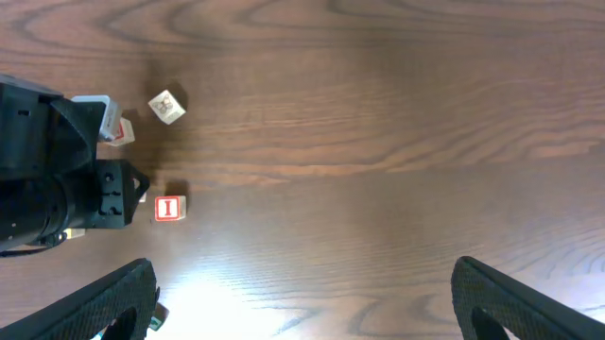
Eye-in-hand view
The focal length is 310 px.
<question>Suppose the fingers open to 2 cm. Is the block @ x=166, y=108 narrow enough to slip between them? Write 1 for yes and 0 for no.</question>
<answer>0</answer>
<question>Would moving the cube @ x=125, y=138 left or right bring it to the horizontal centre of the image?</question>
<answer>right</answer>
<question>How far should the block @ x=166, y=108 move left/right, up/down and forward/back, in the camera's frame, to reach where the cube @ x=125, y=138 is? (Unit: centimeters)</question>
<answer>left by 5.6 cm, down by 3.9 cm, forward by 0.2 cm</answer>
